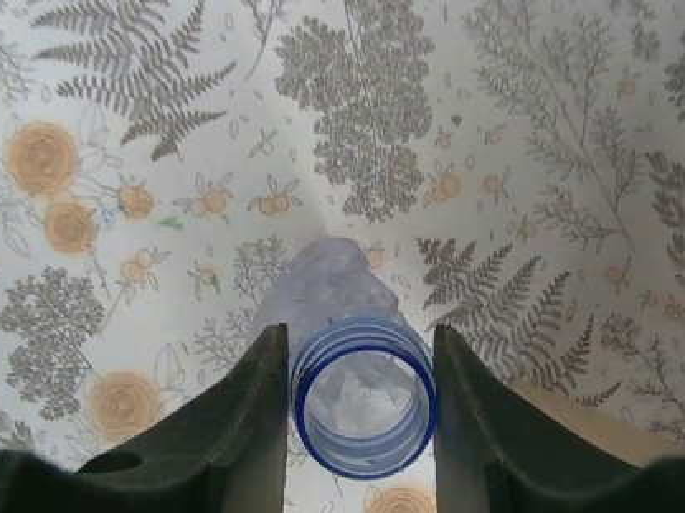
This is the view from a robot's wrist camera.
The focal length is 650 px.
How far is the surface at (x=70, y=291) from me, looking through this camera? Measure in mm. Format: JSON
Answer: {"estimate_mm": 369}
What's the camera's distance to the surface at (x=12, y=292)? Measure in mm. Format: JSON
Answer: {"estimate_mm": 369}
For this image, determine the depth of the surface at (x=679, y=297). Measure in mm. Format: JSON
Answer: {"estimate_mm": 368}
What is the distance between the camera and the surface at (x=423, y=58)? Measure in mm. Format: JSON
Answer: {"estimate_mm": 363}
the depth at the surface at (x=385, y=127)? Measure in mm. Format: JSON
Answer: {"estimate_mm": 365}
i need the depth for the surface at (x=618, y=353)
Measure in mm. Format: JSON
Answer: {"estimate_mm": 369}
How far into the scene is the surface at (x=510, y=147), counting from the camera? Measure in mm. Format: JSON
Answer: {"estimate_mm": 365}
